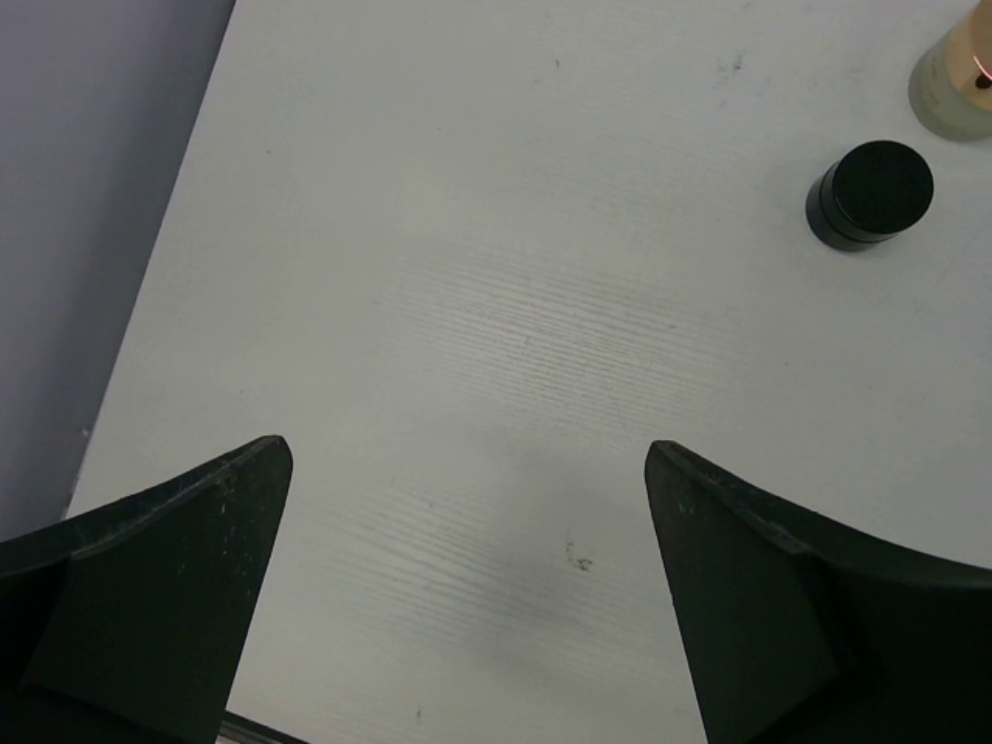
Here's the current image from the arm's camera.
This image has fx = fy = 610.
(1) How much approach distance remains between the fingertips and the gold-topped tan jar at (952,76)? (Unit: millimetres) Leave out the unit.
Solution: 205
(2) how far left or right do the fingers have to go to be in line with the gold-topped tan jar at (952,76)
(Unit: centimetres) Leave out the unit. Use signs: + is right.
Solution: 21.8
